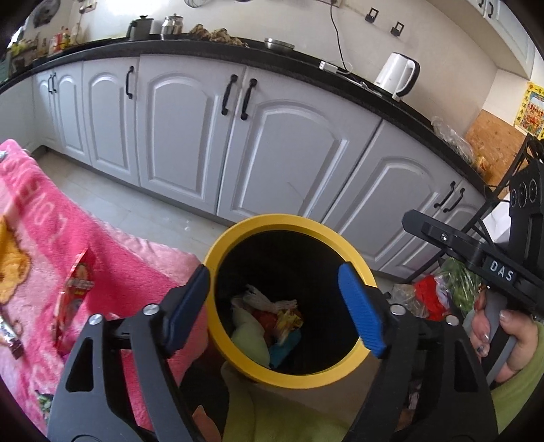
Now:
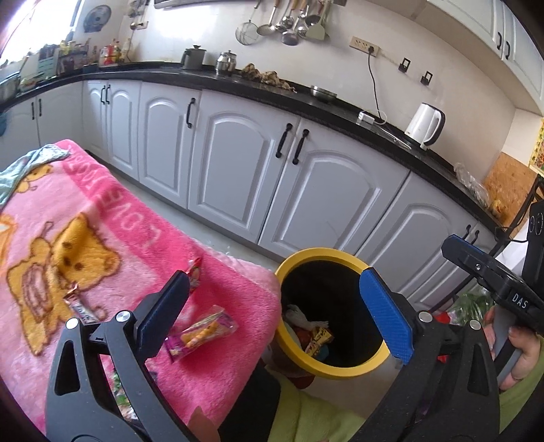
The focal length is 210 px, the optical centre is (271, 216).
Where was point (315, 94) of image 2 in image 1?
[269, 47]
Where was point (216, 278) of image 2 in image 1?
[117, 273]
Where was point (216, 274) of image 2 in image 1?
[117, 268]
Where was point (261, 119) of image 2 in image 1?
[202, 75]
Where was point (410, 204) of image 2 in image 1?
[384, 157]
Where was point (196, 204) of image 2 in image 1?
[148, 179]
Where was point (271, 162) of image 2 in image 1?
[218, 121]
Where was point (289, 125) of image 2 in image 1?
[234, 76]
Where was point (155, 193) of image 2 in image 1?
[109, 176]
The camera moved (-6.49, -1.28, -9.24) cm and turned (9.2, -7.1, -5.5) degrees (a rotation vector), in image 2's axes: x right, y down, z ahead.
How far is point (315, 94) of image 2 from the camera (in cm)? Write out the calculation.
In image 1: (269, 47)
Lens distortion: too large to triangulate
Depth: about 89.0 cm
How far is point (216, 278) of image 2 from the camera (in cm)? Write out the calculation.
In image 1: (117, 273)
Lens distortion: too large to triangulate
Depth: about 25.9 cm
